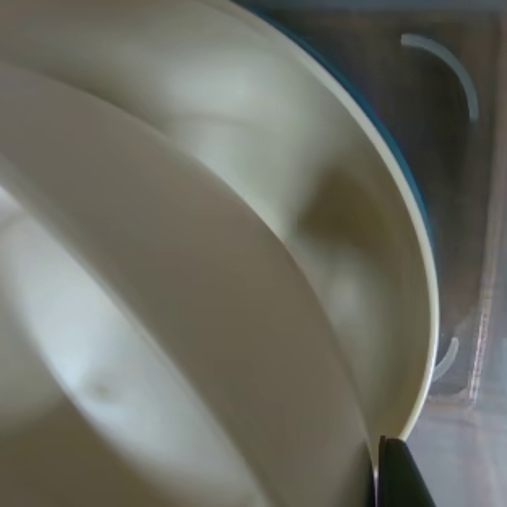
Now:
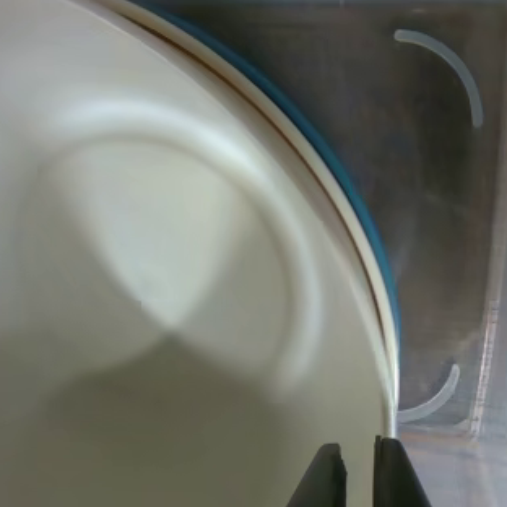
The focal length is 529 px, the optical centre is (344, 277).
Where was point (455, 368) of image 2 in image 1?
[455, 340]
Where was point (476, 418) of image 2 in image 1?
[474, 387]
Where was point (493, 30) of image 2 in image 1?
[487, 35]
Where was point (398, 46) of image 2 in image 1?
[406, 50]
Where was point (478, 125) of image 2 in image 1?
[474, 119]
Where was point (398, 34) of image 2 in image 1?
[405, 38]
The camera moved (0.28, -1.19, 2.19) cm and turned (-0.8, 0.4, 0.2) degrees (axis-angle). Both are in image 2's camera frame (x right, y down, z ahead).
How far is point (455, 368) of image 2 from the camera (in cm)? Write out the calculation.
Same point in image 1: (455, 340)
Lens distortion: small
Corrected for the turn = (455, 340) rotated by (0.8, -0.4, -0.2) degrees = (451, 332)
Parallax in y = 332 - 368 = -36 px
Pixels from centre = 332 - 277 = 55 px
Depth = (focal length * move down - pixels from centre * move ahead) / parallax = (529 * (-1.19) - 55 * 2.19) / (-36) = (-629.51 - 120.45) / (-36) = -749.96 / (-36) = 20.8 cm
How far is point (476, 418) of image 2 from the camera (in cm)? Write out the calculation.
Same point in image 1: (474, 387)
Lens distortion: small
Corrected for the turn = (474, 387) rotated by (0.8, -0.4, -0.2) degrees = (470, 379)
Parallax in y = 379 - 418 = -39 px
Pixels from centre = 379 - 277 = 102 px
Depth = (focal length * move down - pixels from centre * move ahead) / parallax = (529 * (-1.19) - 102 * 2.19) / (-39) = (-629.51 - 223.38) / (-39) = -852.89 / (-39) = 21.9 cm
